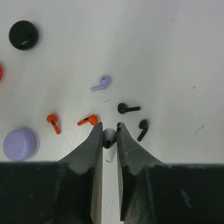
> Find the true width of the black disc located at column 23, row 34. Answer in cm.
About 4.8 cm.
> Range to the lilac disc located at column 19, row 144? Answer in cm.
Looks like 29.2 cm.
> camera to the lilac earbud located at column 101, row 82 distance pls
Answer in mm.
Close to 292 mm.
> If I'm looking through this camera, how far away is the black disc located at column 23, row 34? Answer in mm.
Close to 312 mm.
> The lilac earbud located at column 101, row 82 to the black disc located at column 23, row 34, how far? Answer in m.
I'd say 0.152 m.
